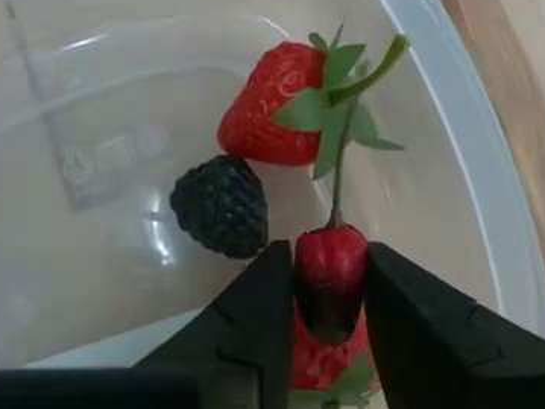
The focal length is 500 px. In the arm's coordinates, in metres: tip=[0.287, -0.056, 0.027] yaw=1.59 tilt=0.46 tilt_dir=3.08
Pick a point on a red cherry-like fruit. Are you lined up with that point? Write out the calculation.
Red cherry-like fruit: at (328, 275)
Going straight down, the gripper lands at: (338, 261)
Offset right in the picture ≈ -0.004 m
Offset up in the picture ≈ -0.001 m
Picture right, in the arm's axes = (cos(yaw), sin(yaw)) = (cos(1.59), sin(1.59)) = (-0.019, 1.000)
Picture up, in the arm's axes = (-sin(yaw), cos(yaw)) = (-1.000, -0.019)
Move = offset right × picture right + offset up × picture up = -0.004 × (-0.019, 1.000) + (-0.001) × (-1.000, -0.019) = (0.001, -0.004) m
Target = tip + move = (0.287, -0.056) + (0.001, -0.004) = (0.288, -0.060) m
Length of the move = √(0.001² + (-0.004)²) = 0.004 m
Lined up (within 0.02 m)? 0.004 < 0.02, so yes
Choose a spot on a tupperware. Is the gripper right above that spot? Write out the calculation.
Tupperware: at (477, 231)
Going straight down, the gripper lands at: (338, 261)
Offset right in the picture ≈ 0.049 m
Offset up in the picture ≈ 0.006 m
Picture right, in the arm's axes = (cos(yaw), sin(yaw)) = (cos(1.59), sin(1.59)) = (-0.019, 1.000)
Picture up, in the arm's axes = (-sin(yaw), cos(yaw)) = (-1.000, -0.019)
Move = offset right × picture right + offset up × picture up = 0.049 × (-0.019, 1.000) + 0.006 × (-1.000, -0.019) = (-0.007, 0.049) m
Target = tip + move = (0.287, -0.056) + (-0.007, 0.049) = (0.280, -0.007) m
Length of the move = √((-0.007)² + 0.049²) = 0.049 m
Lined up (within 0.02 m)? 0.049 ≥ 0.02, so no
